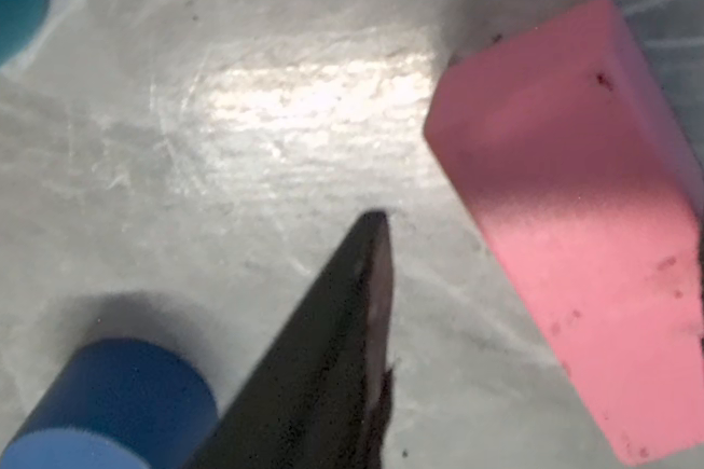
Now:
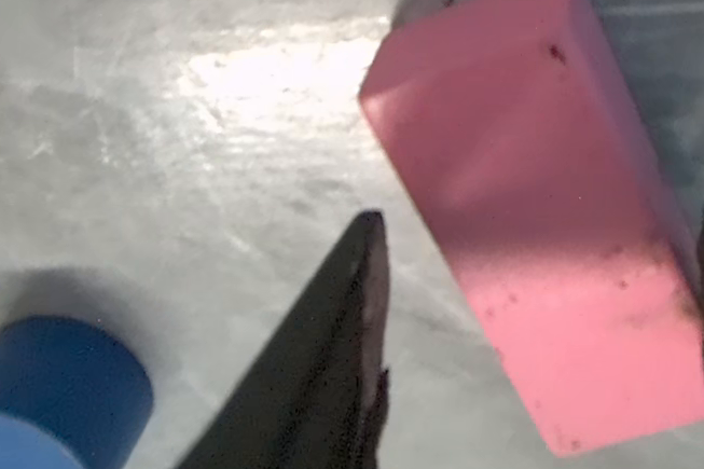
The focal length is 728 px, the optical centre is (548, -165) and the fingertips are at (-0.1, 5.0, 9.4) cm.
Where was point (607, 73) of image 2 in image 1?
[652, 100]
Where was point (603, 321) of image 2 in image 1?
[661, 332]
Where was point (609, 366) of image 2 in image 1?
[670, 375]
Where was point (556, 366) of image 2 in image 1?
[621, 377]
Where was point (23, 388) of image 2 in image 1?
[100, 407]
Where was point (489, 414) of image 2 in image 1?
[537, 430]
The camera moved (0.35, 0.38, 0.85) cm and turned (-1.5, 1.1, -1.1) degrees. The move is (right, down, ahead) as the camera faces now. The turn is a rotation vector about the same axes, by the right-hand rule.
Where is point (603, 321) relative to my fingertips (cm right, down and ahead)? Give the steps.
In image 1: (661, 332)
Lens distortion: small, but non-square pixels can throw off triangulation
Estimated depth: about 9.3 cm
Right of the camera: about 0.7 cm
Down from the camera: about 5.8 cm
From the fingertips = (right, down, depth) - fingertips = (0.7, 5.8, 9.3) - (-0.1, 5.0, 9.4) = (0.8, 0.8, -0.1) cm
Would closing now pinch that exact spot? yes
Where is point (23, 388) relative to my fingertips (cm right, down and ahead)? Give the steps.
In image 1: (100, 407)
Lens distortion: small
Without the rotation = (100, 407) rotated by (1.5, -1.1, 1.1) degrees = (79, 375)
Shift in x = 79 - 23 = 56 px
Pixels from centre = 79 - 548 = -469 px
Depth = (focal length * move right - pixels from centre * move ahead) / shift = (728 * 0.35 - (-469) * 0.85) / 56 = (254.8 - (-398.65)) / 56 = 653.45 / 56 = 11.7 cm
Right of the camera: about -8.5 cm
Down from the camera: about 8.4 cm
From the fingertips = (right, down, depth) - fingertips = (-8.5, 8.4, 11.7) - (-0.1, 5.0, 9.4) = (-8.4, 3.4, 2.3) cm
Would closing now pinch that exact spot? no
